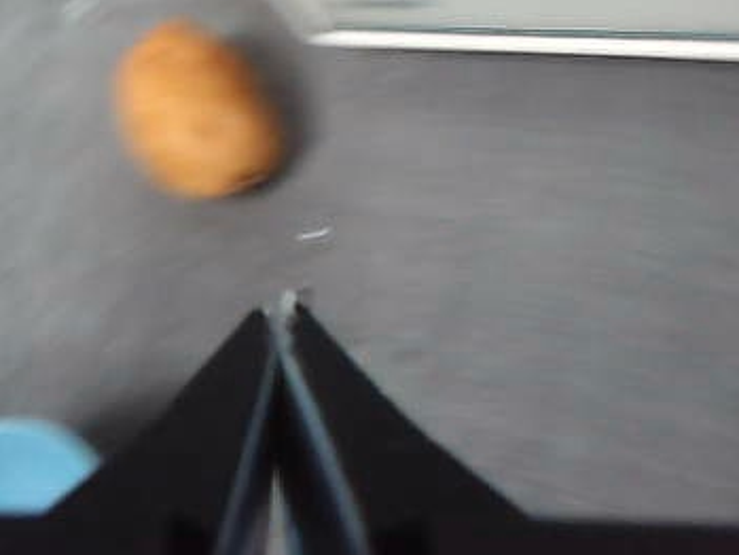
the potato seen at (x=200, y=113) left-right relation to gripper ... Left
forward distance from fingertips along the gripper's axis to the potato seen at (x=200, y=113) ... 264 millimetres
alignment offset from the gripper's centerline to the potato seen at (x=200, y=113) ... Left: 35 millimetres, then down: 60 millimetres
